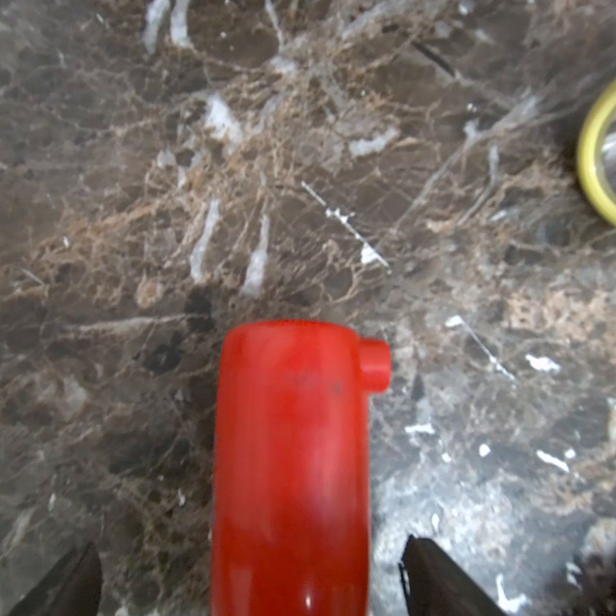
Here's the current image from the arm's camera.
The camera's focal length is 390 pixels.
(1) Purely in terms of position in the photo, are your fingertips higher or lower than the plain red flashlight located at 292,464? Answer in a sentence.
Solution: The fingertips are lower in the photo.
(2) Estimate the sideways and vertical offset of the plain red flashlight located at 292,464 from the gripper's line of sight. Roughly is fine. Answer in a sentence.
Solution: You'd go 0.01m to the right and 0.03m up.
